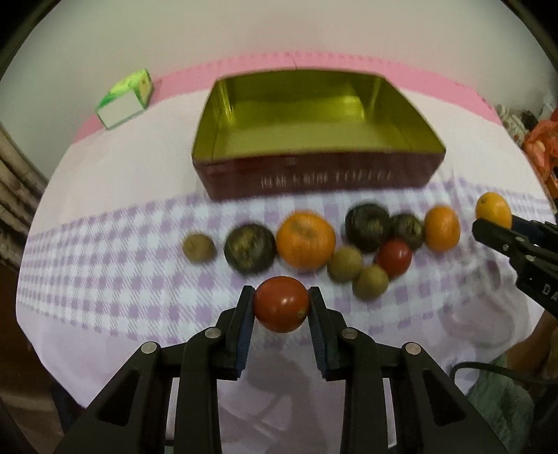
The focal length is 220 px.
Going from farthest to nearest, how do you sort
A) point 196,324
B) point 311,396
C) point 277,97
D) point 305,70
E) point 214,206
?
1. point 277,97
2. point 305,70
3. point 214,206
4. point 196,324
5. point 311,396

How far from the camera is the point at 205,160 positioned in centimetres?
14.7

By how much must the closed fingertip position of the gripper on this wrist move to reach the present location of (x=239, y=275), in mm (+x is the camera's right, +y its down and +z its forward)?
(-31, -5, 30)

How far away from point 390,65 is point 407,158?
0.433 meters

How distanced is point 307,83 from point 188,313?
1.007 feet

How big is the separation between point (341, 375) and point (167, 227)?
184 mm

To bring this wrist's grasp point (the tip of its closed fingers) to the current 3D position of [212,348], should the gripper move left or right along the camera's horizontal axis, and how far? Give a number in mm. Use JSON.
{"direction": "left", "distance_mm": 25}

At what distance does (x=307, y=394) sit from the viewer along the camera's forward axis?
11.9 centimetres

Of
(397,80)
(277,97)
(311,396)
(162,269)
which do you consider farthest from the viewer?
(397,80)

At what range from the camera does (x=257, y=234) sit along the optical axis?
5.85 inches

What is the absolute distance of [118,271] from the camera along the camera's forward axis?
6.50 inches

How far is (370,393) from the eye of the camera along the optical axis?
45 millimetres

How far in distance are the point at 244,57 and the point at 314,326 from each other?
0.530 metres

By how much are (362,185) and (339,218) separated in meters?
0.041

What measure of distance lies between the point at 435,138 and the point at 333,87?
164 mm

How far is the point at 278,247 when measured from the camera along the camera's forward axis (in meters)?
0.148

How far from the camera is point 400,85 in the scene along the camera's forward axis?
30.7cm

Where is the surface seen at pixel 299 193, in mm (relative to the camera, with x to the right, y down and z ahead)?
(18, -37, 190)

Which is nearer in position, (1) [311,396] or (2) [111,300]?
(1) [311,396]

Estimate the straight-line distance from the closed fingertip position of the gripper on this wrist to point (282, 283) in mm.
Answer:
29

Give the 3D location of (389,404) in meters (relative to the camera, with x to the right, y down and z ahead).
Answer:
(0.078, 0.121, 0.104)

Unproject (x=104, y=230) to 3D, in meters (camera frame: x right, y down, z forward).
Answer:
(-0.200, -0.006, 0.186)

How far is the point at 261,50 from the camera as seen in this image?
0.356 m

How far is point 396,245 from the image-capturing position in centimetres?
14.1

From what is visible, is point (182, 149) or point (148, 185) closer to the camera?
point (148, 185)

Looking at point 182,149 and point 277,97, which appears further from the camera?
point 277,97

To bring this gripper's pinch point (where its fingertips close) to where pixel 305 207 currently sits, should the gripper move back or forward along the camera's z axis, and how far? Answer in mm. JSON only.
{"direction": "forward", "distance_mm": 54}
